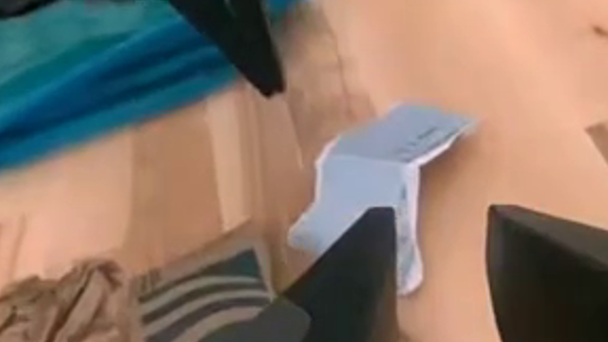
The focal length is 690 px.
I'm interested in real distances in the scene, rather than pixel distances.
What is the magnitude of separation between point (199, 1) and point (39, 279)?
0.474 ft

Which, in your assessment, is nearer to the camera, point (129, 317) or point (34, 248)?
point (129, 317)

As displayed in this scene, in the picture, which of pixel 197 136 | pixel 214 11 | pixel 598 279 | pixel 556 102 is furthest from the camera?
pixel 197 136

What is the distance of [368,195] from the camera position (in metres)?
0.301

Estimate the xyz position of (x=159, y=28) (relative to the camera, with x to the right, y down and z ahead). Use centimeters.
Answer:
(-8.0, -8.1, 38.9)

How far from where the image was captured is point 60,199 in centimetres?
36.9

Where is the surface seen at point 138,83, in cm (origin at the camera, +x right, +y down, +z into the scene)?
(-9.2, -5.0, 39.2)

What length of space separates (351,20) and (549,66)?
4.78 inches

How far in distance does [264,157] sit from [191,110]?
6.1 cm

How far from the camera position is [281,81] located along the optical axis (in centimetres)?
29.6

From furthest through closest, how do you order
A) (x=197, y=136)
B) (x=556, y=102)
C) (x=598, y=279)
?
1. (x=197, y=136)
2. (x=556, y=102)
3. (x=598, y=279)

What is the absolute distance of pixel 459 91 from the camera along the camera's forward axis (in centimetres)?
34.7

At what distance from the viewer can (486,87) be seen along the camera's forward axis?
0.344 metres

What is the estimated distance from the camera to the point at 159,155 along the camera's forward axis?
37.2 centimetres

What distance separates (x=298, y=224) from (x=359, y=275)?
238mm

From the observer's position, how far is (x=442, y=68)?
35.9cm

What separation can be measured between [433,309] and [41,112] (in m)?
0.243

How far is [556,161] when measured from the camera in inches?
12.04

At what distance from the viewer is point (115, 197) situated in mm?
361

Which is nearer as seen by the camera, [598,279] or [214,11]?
[598,279]

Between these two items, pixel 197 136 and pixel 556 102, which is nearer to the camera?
pixel 556 102

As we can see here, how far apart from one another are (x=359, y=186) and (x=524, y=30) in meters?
0.140

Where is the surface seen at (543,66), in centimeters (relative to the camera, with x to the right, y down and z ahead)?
(12.5, -5.4, 34.2)
